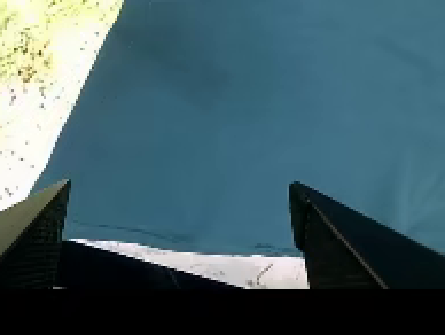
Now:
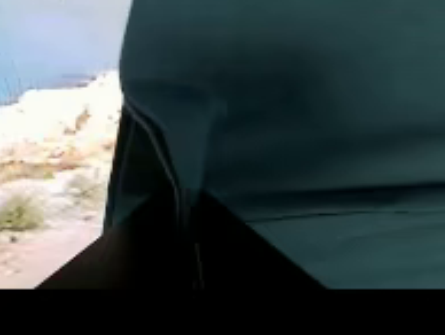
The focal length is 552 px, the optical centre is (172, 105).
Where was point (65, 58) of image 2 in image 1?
out of view
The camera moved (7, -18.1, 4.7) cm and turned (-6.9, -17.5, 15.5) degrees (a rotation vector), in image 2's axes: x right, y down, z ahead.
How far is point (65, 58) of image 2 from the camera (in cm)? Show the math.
Match in image 1: out of view, so can't triangulate
Estimated depth ≈ 18.2 cm
